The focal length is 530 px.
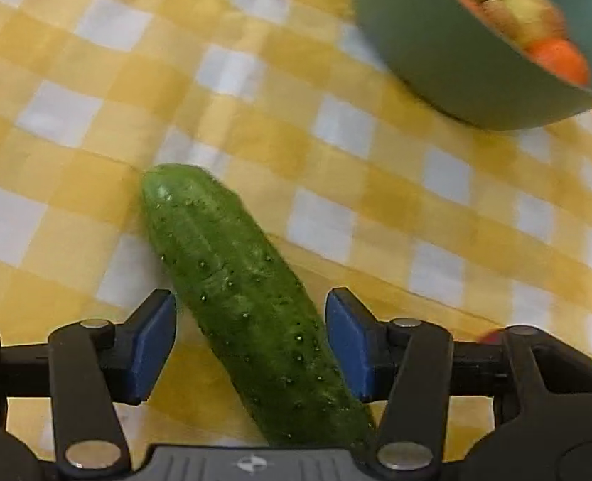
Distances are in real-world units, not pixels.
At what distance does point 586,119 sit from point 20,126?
1.223ft

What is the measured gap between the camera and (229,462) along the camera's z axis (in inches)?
2.51

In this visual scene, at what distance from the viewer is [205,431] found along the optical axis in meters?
0.182

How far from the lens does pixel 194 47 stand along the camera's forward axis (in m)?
0.237

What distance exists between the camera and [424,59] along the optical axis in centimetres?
24.2

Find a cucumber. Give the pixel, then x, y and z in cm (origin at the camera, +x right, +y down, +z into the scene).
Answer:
[249, 305], at (-1.5, 2.1, 17.0)

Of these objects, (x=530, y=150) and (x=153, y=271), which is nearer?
(x=153, y=271)

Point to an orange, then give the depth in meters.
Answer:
(562, 60), 0.246 meters

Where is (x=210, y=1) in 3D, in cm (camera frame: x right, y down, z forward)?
(-4.3, -12.4, 25.2)

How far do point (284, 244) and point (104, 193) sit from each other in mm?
76

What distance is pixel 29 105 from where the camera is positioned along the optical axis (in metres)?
0.197

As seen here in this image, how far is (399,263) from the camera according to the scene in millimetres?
241

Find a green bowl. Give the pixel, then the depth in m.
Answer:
[434,56], 0.236 m

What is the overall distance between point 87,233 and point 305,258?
0.090m

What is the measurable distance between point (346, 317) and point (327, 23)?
20.8 centimetres

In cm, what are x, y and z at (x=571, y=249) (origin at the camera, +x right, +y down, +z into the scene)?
(16.7, 0.9, 29.1)

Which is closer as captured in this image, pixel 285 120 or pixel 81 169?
pixel 81 169

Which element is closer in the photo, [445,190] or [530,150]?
[445,190]

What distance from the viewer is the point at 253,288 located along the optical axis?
0.562ft

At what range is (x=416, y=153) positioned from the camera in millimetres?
269
